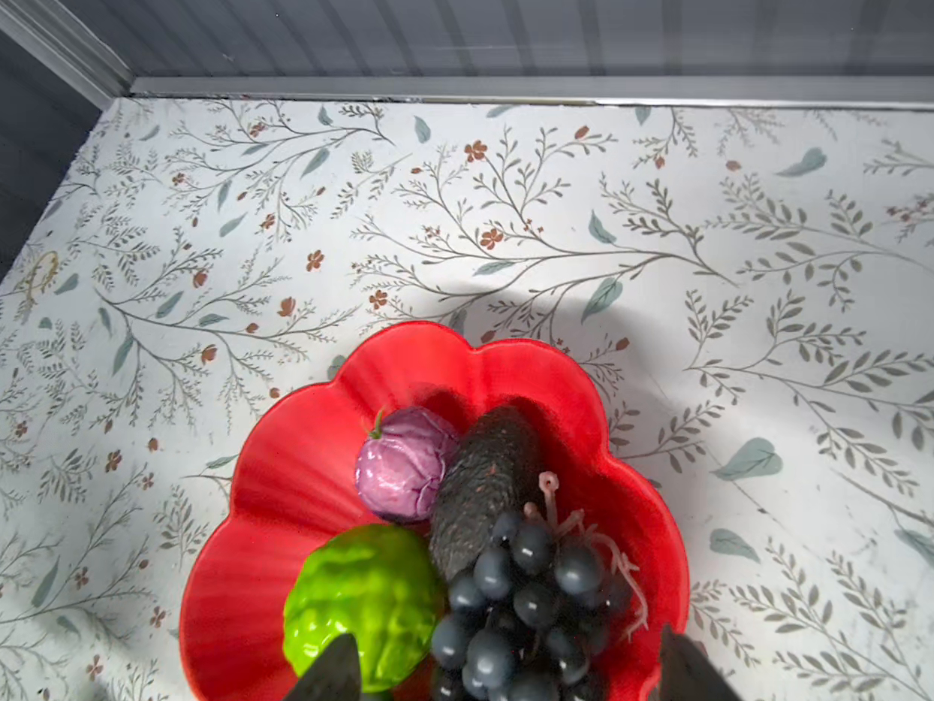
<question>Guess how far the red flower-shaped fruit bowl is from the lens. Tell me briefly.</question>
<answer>The depth is 29.8 cm.</answer>
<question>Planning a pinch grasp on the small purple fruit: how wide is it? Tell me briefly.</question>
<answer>Looks like 4.3 cm.</answer>
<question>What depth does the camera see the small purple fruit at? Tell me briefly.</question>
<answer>25.2 cm from the camera.</answer>
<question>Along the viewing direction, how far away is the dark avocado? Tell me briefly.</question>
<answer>23.3 cm, roughly.</answer>
